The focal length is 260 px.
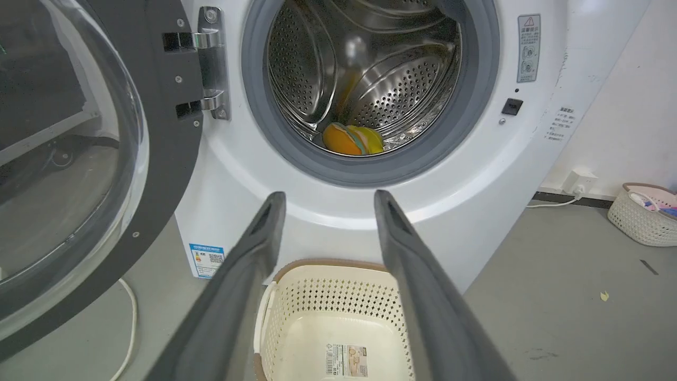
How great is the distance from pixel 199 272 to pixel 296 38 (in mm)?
605

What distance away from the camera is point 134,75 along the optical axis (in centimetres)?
24.6

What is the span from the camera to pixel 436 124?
1.387ft

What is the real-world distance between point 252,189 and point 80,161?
219 mm

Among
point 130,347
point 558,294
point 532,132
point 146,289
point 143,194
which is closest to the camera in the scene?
point 143,194

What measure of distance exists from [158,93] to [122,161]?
0.080 metres

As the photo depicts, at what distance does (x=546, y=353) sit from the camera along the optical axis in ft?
1.811

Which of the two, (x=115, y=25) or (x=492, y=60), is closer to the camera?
(x=115, y=25)

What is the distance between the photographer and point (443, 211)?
0.438 metres

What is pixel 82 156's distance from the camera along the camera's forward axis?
0.248m

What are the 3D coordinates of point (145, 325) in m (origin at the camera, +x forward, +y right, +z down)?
(0.506, -0.379, 0.286)

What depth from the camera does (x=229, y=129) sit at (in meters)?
0.392

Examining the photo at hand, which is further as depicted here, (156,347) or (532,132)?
(156,347)

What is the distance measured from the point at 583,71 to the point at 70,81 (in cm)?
55.3

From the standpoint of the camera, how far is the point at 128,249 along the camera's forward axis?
307 millimetres

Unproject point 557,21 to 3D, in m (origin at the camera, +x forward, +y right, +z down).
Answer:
(0.289, 0.264, -0.192)

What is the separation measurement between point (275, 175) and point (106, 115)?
0.233m

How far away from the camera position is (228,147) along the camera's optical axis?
409mm

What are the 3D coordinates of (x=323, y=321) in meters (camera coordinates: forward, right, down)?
(0.552, -0.023, 0.298)

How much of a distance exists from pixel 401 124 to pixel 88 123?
26.94 inches

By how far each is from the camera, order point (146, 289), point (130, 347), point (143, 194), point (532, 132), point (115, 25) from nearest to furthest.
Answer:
point (115, 25)
point (143, 194)
point (532, 132)
point (130, 347)
point (146, 289)

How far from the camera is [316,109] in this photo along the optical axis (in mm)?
753

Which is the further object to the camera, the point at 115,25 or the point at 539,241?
the point at 539,241
